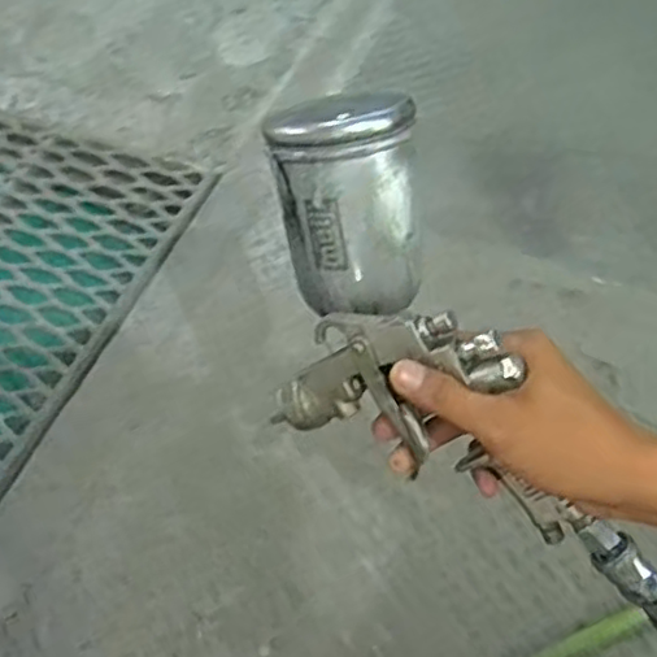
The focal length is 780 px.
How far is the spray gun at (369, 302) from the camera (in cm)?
41.0
